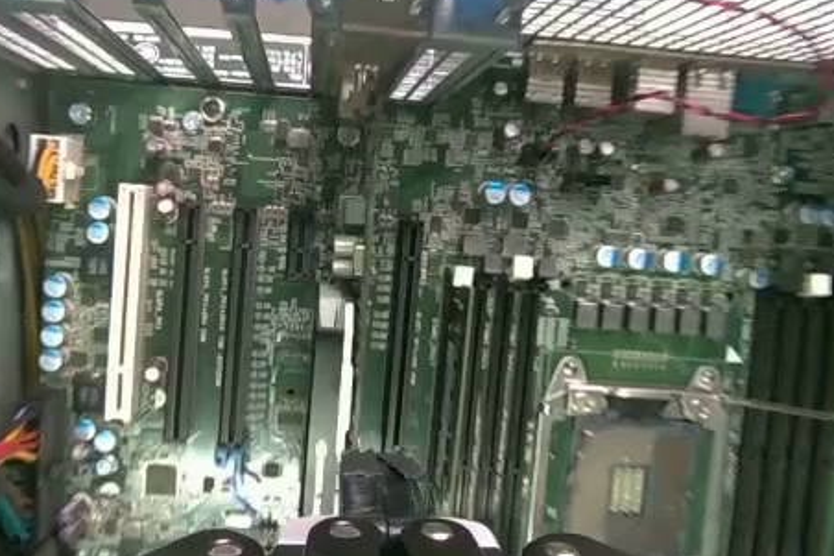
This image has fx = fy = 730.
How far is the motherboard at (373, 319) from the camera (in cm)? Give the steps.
Actual size ≈ 27.2 cm
Endpoints: (43, 317), (752, 323)
Apparent size = sqrt((752 - 43)^2 + (323 - 317)^2) = 709 px
Distance = focal length * actual size / apparent size = 730 * 27.2 / 709 = 28.0 cm
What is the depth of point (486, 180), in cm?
27.7
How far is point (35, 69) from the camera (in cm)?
25.5
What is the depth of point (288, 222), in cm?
27.5
